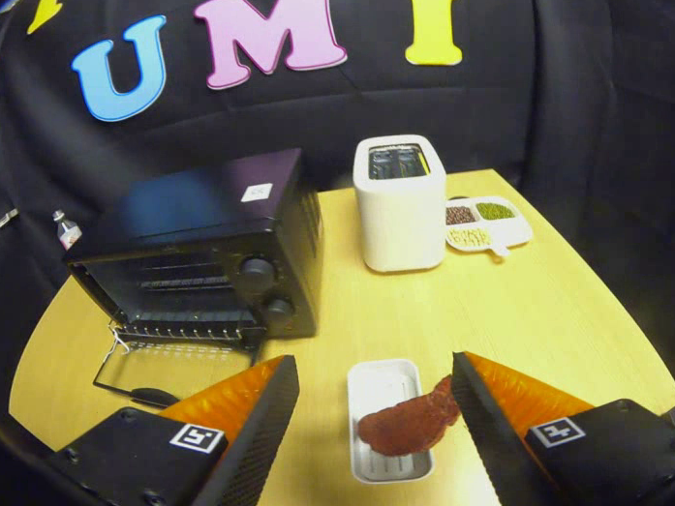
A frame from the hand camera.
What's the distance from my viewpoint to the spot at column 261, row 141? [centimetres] 79.1 cm
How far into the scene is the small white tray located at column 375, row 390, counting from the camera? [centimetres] 30.8 cm
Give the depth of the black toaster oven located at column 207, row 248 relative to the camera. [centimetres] 30.3 cm
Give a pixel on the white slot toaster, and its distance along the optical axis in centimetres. column 401, row 203, 39.7 cm
